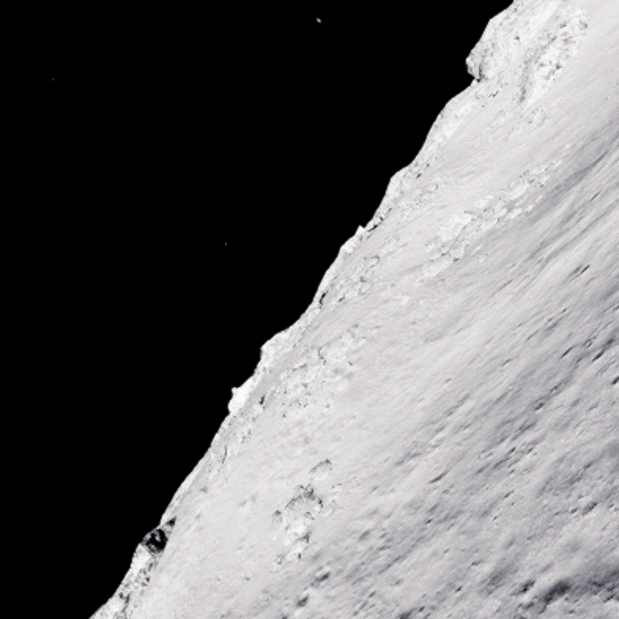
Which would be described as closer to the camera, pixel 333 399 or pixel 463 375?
pixel 463 375

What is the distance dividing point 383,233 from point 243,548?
31129mm

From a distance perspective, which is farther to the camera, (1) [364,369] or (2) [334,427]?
(1) [364,369]

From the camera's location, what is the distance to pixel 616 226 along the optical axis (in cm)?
1786

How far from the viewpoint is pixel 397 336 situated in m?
29.5

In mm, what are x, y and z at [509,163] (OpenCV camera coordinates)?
(15196, -11245, 38617)

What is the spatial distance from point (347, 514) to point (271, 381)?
24.2 m

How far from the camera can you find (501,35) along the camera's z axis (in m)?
62.4

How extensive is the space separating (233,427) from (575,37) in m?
46.8

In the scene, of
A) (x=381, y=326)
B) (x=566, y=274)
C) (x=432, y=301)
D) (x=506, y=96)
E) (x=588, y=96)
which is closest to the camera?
(x=566, y=274)

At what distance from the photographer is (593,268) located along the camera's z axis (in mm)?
17114

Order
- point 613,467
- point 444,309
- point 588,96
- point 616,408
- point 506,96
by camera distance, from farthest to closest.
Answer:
point 506,96
point 588,96
point 444,309
point 616,408
point 613,467

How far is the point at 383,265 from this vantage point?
41.6m

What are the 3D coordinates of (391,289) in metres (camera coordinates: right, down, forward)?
(5.72, -1.53, 35.73)

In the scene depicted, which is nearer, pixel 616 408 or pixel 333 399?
pixel 616 408

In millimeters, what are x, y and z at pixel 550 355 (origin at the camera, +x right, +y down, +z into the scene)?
(7170, 1315, 15549)

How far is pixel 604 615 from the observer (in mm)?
7911

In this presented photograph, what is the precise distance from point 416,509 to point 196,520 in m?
25.2

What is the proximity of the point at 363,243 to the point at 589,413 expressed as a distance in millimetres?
42951

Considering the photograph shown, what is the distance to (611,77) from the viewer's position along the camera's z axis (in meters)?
35.3

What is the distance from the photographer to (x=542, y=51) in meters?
46.4

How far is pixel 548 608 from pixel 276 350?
46542 millimetres

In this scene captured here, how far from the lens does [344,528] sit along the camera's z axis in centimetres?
2009
